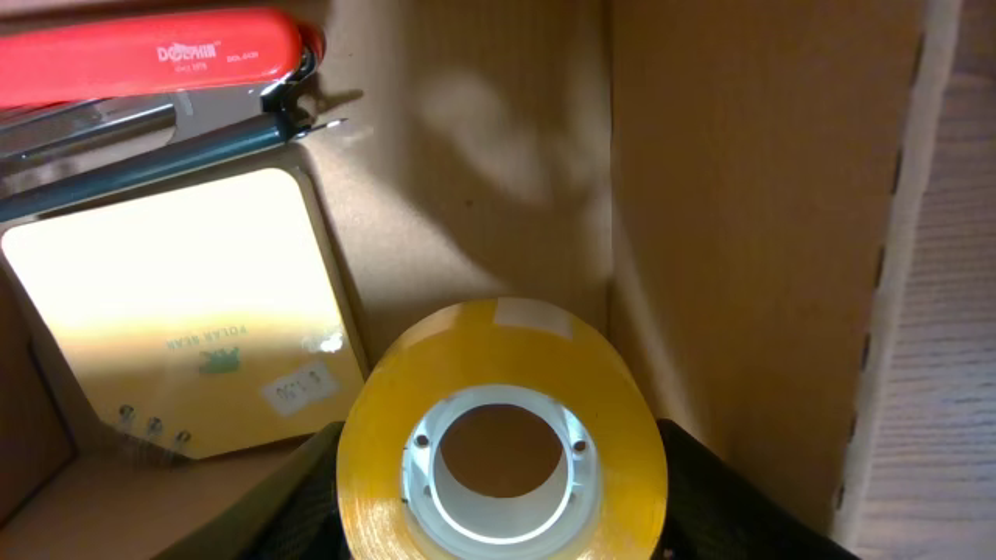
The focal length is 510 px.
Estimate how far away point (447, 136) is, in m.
0.139
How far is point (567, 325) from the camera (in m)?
0.077
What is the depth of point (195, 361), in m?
0.145
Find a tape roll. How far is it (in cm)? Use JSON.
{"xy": [503, 358], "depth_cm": 7.2}
